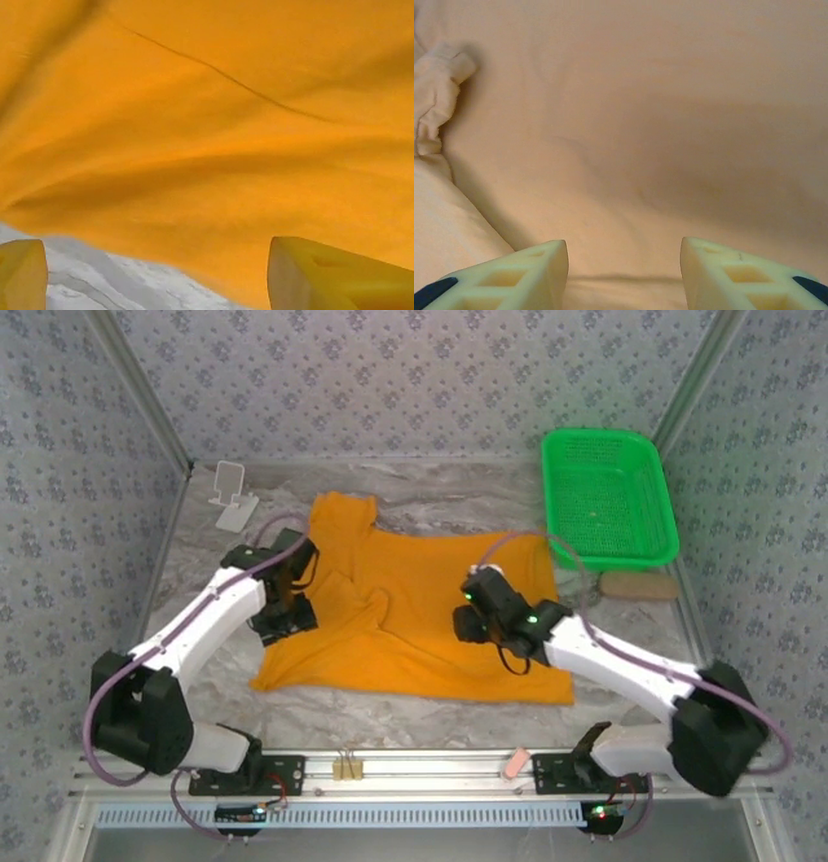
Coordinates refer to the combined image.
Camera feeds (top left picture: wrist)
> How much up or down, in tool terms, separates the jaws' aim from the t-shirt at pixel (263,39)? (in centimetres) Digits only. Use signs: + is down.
-1.5
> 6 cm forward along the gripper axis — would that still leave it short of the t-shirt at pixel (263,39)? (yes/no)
Yes.
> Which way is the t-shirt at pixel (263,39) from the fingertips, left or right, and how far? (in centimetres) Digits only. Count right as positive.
3.9
